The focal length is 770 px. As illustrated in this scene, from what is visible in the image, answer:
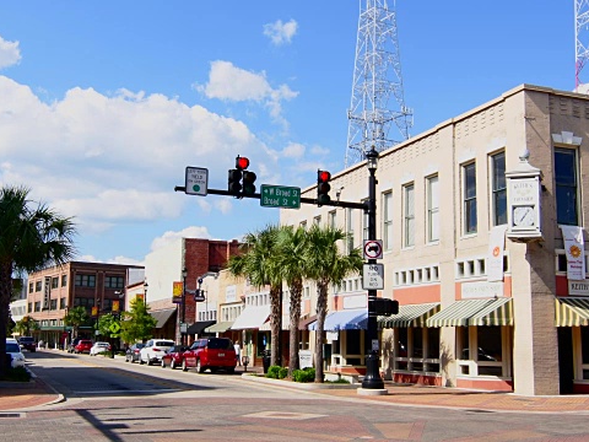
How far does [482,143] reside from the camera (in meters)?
27.3

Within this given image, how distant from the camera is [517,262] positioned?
24.9 metres

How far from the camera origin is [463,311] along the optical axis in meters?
26.1

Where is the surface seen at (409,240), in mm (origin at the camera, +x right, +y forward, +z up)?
(4727, 31924, -785)

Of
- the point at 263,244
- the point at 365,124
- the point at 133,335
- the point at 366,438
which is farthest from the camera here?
the point at 133,335

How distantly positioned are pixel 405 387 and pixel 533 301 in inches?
245

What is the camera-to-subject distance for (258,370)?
43.9 metres

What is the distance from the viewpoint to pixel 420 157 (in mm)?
31231

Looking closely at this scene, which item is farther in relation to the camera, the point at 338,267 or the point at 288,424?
the point at 338,267

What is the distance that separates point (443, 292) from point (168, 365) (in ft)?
75.2

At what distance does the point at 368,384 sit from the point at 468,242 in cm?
657

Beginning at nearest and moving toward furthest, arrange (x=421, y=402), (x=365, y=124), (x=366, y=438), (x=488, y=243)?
(x=366, y=438) → (x=421, y=402) → (x=488, y=243) → (x=365, y=124)

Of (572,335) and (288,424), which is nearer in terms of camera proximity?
(288,424)

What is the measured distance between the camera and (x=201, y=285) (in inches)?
2407

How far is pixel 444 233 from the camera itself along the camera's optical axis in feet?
94.9

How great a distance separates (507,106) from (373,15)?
84.3 ft

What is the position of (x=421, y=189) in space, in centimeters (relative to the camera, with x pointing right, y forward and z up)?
(507, 3093, 125)

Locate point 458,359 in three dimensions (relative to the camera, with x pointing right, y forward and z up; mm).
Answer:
(5814, 27548, -4904)

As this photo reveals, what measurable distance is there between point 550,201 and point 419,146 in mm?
7532

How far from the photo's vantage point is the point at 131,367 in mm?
44826

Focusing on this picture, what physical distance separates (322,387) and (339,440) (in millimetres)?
13994

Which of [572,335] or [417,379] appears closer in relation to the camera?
[572,335]

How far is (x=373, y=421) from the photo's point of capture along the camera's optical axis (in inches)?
652
